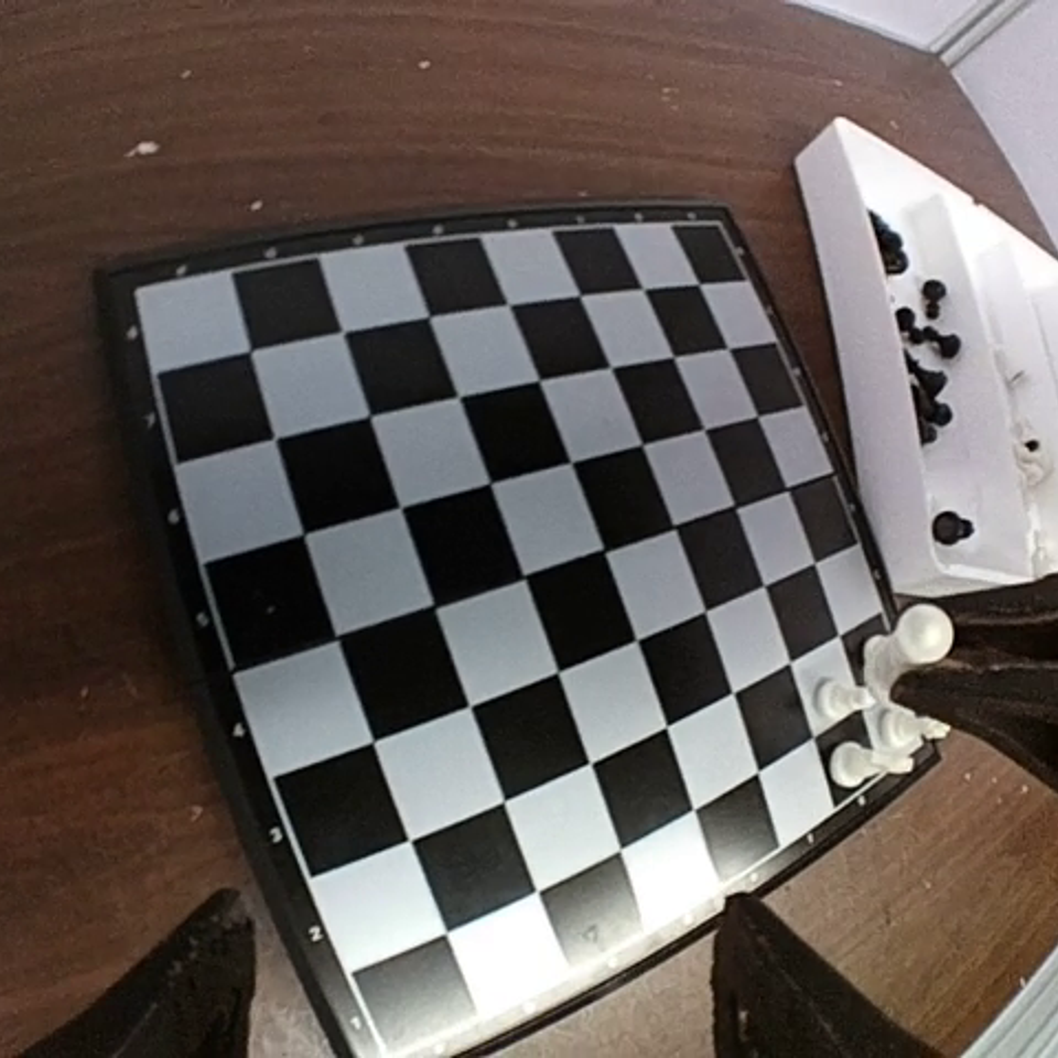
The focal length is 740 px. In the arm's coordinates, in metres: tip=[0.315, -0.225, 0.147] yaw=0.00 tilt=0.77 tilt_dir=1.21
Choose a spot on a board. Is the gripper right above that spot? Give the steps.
Board: pixel (505, 519)
Spot straight below the gripper: (351, 844)
Gap right in the image ~ 0.046 m
Gap up in the image ~ 0.103 m
Image right, in the arm's axes = (cos(yaw), sin(yaw)) = (cos(0.00), sin(0.00)) = (1.000, 0.000)
Image up, in the arm's axes = (-sin(yaw), cos(yaw)) = (0.000, 1.000)
Move = gap right * image right + gap up * image up = 0.046 * (1.000, 0.000) + 0.103 * (0.000, 1.000) = (0.046, 0.103) m
Target = tip + move = (0.315, -0.225) + (0.046, 0.103) = (0.361, -0.122) m
Length of the move = sqrt(0.046**2 + 0.103**2) = 0.113 m
Lined up (within 0.02 m)? 0.113 >= 0.02, so no
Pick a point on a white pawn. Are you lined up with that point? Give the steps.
White pawn: pixel (922, 640)
Spot straight below the gripper: (351, 844)
Gap right in the image ~ 0.100 m
Gap up in the image ~ 0.046 m
Image right, in the arm's axes = (cos(yaw), sin(yaw)) = (cos(0.00), sin(0.00)) = (1.000, 0.000)
Image up, in the arm's axes = (-sin(yaw), cos(yaw)) = (0.000, 1.000)
Move = gap right * image right + gap up * image up = 0.100 * (1.000, 0.000) + 0.046 * (0.000, 1.000) = (0.100, 0.046) m
Target = tip + move = (0.315, -0.225) + (0.100, 0.046) = (0.415, -0.179) m
Length of the move = sqrt(0.100**2 + 0.046**2) = 0.110 m
Lined up (within 0.02 m)? 0.110 >= 0.02, so no
